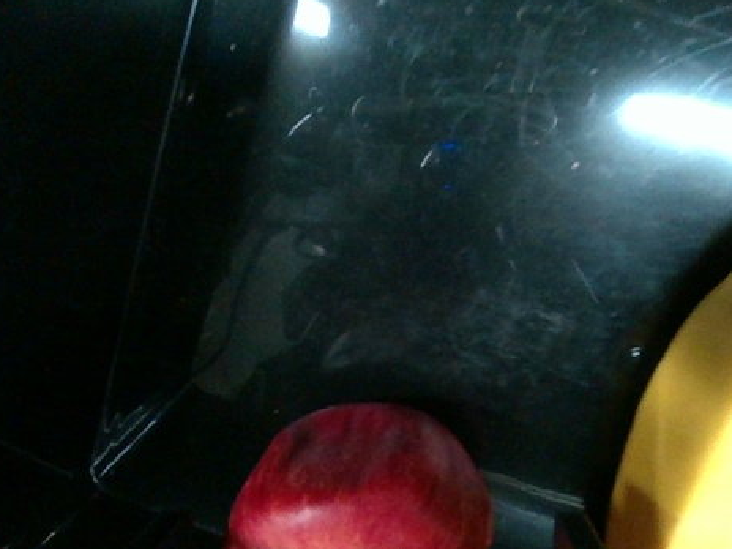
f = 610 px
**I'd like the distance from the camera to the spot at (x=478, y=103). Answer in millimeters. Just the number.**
163

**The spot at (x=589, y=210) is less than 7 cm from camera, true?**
No

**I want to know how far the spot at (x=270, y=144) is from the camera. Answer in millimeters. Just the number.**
175

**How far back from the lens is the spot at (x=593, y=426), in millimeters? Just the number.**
180

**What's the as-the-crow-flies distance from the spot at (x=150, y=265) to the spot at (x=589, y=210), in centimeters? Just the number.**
12.9

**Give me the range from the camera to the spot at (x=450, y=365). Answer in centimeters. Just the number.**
18.3

